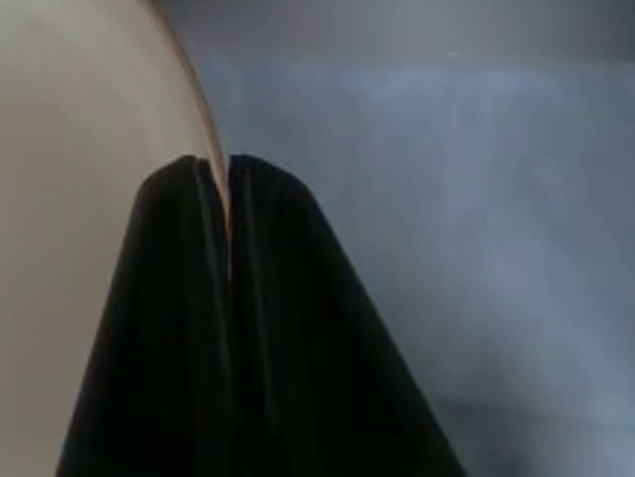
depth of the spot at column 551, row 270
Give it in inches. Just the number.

30.7

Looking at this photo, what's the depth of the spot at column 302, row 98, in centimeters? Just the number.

82.2

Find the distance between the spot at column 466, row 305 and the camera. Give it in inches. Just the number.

31.0

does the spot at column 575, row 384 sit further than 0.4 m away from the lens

yes

